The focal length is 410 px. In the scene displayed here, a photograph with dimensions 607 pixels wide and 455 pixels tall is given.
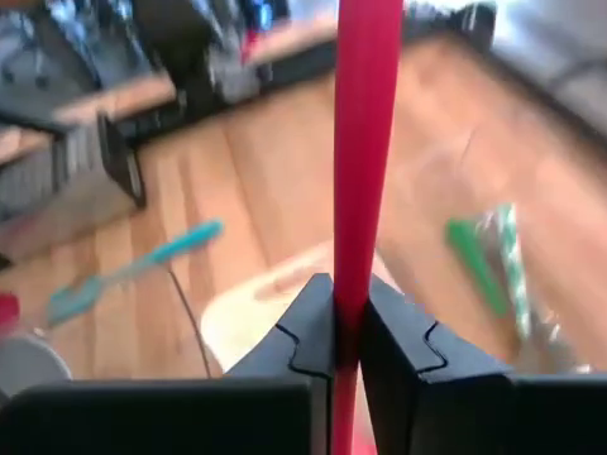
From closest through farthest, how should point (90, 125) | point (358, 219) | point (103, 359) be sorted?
point (358, 219) < point (103, 359) < point (90, 125)

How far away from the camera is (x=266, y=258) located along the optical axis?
0.424 meters

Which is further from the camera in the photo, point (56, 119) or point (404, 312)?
point (56, 119)

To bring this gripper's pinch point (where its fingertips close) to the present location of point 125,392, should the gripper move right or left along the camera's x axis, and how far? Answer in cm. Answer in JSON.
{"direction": "left", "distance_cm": 2.7}

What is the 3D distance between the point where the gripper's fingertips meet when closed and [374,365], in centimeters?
2.9

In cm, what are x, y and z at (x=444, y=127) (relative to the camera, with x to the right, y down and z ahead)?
(16.7, -11.9, 48.1)

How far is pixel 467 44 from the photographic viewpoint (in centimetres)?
56.8

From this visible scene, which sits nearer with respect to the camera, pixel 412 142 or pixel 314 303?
pixel 314 303

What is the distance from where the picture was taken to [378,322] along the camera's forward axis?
0.259ft

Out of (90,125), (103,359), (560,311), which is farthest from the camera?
(90,125)

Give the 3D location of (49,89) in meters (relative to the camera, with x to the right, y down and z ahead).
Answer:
(-1.178, -0.644, 1.911)

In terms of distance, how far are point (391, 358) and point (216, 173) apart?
1.551 feet

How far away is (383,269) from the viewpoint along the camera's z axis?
1.265 feet

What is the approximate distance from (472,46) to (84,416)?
2.116 feet

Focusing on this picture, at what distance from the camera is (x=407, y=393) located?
0.064m

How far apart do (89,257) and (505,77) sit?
55.2 cm

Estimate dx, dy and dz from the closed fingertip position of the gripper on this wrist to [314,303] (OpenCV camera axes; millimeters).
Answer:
(-10, -2, -24)

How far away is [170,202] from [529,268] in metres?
0.397

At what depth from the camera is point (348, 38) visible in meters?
0.060

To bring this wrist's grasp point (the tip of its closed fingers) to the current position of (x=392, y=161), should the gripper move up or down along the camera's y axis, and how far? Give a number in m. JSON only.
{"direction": "up", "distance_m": 0.093}

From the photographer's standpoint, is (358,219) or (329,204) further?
(329,204)

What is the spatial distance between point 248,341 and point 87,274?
8.97 inches

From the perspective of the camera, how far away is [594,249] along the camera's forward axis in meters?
0.352

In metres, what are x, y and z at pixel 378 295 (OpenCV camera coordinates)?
(0.016, 0.015, 0.089)

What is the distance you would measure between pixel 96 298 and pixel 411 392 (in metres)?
0.447

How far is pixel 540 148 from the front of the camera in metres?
0.432

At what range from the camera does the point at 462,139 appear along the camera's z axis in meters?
0.464
